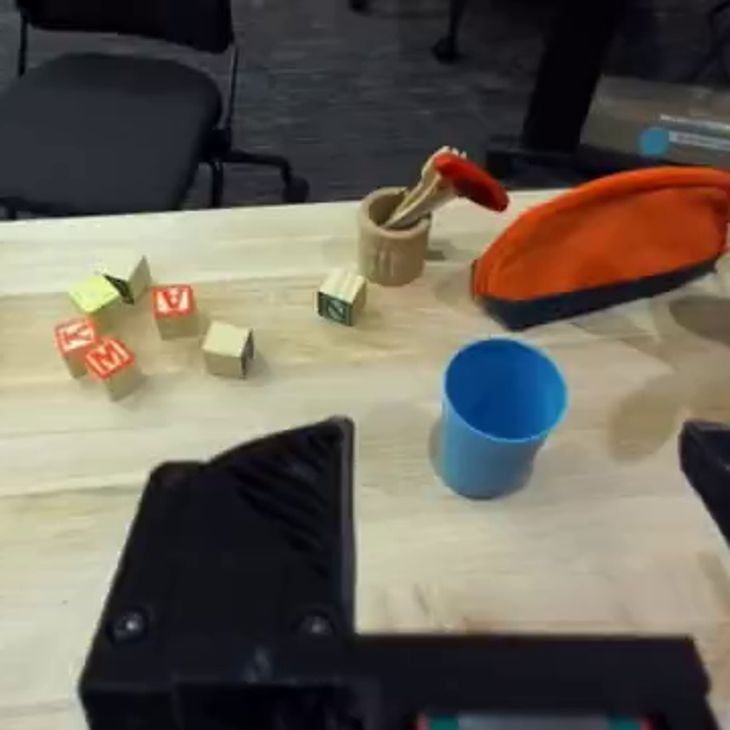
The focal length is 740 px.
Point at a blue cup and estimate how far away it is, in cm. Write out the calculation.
Location: (495, 416)
Edges: (488, 497), (513, 338)
Apparent size = √((513 − 488)² + (497 − 338)²) = 161 px
True size ≈ 11.0 cm
Depth = focal length × true size / apparent size = 740 × 11.0 / 161 = 50.6 cm
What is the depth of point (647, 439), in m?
0.552
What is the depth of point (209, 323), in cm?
60.2
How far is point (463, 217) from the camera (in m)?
0.679
